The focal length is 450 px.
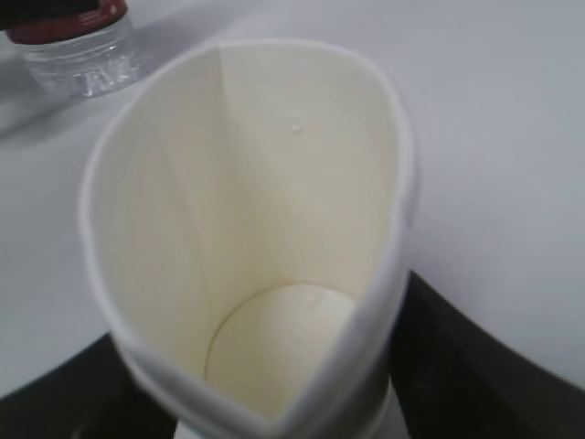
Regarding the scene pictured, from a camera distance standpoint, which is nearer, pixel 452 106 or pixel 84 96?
pixel 452 106

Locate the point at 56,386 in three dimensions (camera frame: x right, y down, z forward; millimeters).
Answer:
(-37, 28, 70)

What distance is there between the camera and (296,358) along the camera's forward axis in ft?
0.472

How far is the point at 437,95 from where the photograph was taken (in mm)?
243

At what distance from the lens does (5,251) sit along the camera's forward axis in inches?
7.49

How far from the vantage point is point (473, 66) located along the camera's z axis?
26.0cm

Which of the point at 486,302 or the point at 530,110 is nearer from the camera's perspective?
the point at 486,302

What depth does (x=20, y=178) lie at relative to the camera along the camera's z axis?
227 mm

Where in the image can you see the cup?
(248,210)

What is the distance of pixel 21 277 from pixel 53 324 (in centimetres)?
3.1

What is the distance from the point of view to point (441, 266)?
0.162m

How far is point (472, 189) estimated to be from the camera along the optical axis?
0.188 metres

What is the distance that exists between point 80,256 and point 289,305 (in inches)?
3.56

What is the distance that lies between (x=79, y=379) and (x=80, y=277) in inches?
4.52

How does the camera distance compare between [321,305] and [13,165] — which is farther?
[13,165]

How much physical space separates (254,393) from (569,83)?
221 millimetres

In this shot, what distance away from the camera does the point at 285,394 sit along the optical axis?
0.449 feet

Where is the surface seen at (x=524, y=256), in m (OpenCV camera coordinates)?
(0.082, 0.019, 0.161)
